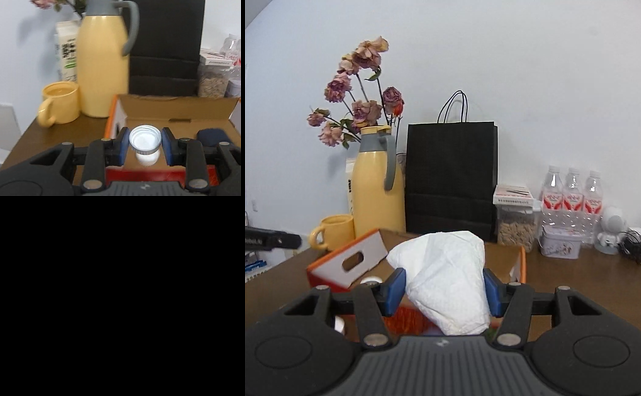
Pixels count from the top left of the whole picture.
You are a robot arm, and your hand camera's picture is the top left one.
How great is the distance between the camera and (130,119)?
0.449 m

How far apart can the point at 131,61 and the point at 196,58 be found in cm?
20.3

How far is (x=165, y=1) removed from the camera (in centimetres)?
46.7

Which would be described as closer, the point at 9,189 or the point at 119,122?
the point at 9,189

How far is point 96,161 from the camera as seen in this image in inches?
3.24

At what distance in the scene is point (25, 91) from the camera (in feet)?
2.501

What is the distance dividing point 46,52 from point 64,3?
0.275 meters

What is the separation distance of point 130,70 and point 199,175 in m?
0.512

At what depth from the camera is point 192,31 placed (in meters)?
0.483

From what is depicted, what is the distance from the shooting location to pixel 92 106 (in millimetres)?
455

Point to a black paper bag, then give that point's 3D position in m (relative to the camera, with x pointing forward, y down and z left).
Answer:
(166, 47), at (0.521, -0.155, -0.139)

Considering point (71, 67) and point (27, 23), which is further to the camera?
point (27, 23)

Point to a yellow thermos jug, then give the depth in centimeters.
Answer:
(103, 69), 41.3 centimeters

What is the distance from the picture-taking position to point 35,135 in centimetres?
38.7

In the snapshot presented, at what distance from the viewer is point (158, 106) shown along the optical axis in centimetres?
43.2

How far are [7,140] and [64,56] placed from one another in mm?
775

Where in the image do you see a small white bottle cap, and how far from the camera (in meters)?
[145, 139], 0.132 meters

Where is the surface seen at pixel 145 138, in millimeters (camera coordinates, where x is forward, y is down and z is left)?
(132, 31, -18)

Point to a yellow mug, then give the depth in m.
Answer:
[60, 103], 0.412 m

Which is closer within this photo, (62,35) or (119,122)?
(119,122)

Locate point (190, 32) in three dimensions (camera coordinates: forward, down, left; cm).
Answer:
(48.6, -19.7, -20.7)
